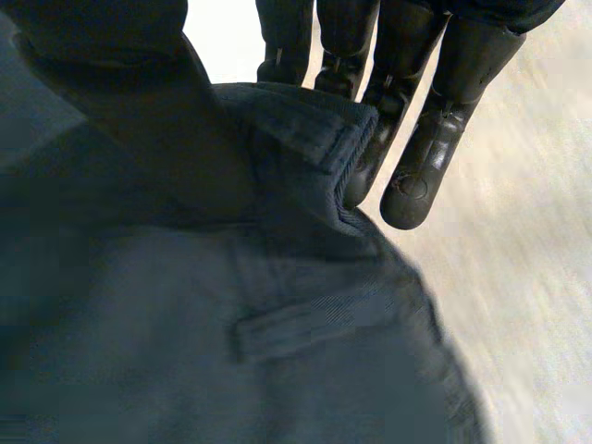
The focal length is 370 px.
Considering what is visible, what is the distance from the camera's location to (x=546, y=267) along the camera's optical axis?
19.70 inches

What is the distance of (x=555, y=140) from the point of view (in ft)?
1.790

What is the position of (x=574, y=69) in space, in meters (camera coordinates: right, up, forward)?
(0.438, 0.232, 0.561)

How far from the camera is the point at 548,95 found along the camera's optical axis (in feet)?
1.865

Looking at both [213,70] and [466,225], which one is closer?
[213,70]

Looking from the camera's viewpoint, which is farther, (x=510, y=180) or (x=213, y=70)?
(x=510, y=180)

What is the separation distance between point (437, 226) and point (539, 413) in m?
0.277

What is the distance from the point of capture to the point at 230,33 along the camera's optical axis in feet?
1.652

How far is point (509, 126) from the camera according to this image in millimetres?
581

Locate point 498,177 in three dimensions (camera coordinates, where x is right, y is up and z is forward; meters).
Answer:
(0.321, 0.065, 0.566)

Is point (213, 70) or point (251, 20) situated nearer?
point (213, 70)

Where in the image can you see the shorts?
(232,351)

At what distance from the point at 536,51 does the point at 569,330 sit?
0.443 m

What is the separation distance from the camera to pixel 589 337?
456mm

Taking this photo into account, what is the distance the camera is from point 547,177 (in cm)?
53.6

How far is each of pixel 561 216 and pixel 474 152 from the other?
158 millimetres

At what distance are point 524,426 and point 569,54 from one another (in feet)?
1.824

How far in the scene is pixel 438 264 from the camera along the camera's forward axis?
0.563 m
